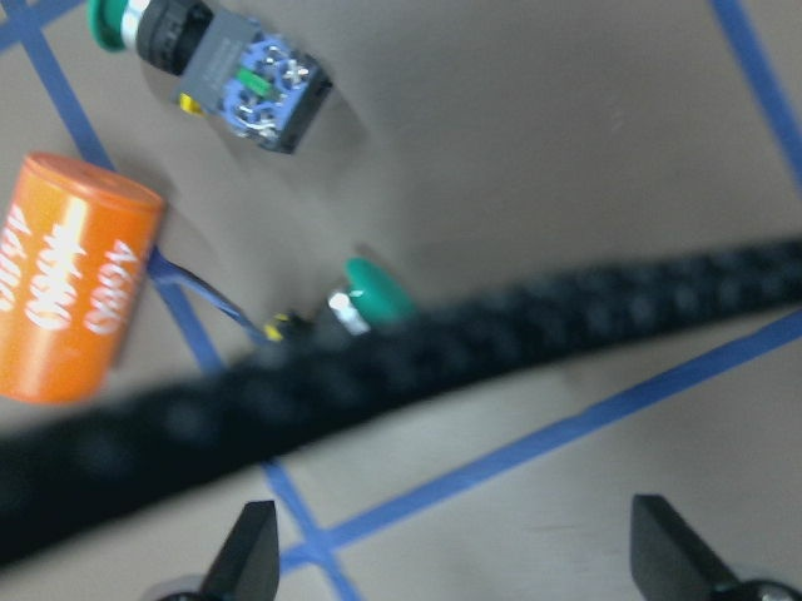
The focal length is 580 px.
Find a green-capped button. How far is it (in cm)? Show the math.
Pixel: (380, 299)
Opposite edges: (346, 266), (399, 319)
Size in pixels = sqrt((399 - 346)^2 + (319 - 266)^2) = 75 px
Physical size ≈ 2.7 cm
Depth = focal length * physical size / size in pixels = 580 * 2.7 / 75 = 20.9 cm
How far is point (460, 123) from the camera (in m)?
0.20
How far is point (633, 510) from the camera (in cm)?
14.5
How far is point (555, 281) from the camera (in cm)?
20.2
